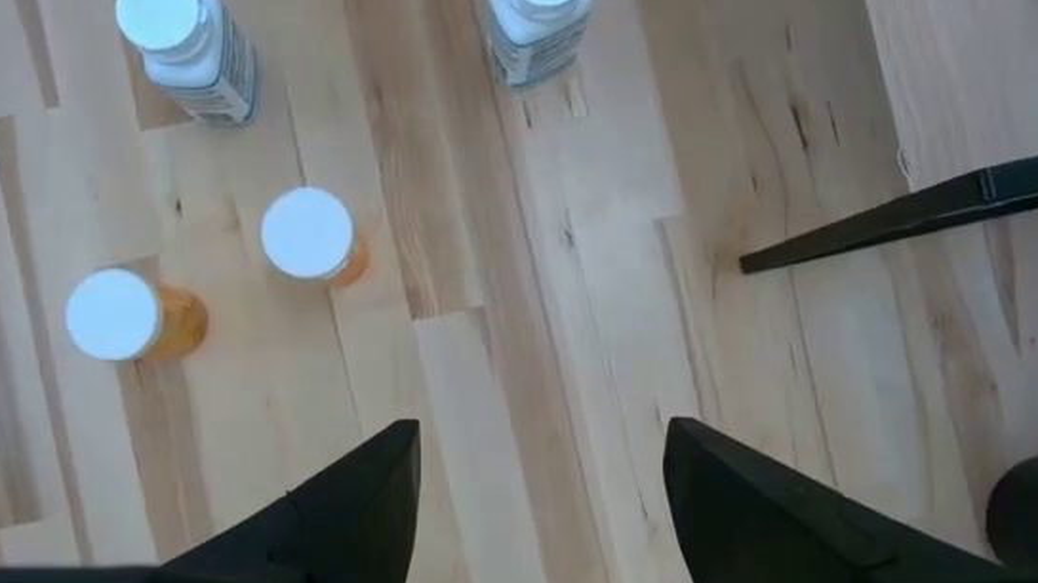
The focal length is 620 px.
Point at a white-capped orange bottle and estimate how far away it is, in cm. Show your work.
Location: (134, 319)
Opposite edges: (65, 315), (206, 315)
Size in pixels = 206 - 65 = 141 px
True size: about 7.2 cm
Depth = focal length * true size / size in pixels = 620 * 7.2 / 141 = 31.7 cm
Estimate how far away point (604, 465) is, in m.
0.368
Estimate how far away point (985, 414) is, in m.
0.374
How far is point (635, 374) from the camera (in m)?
0.370
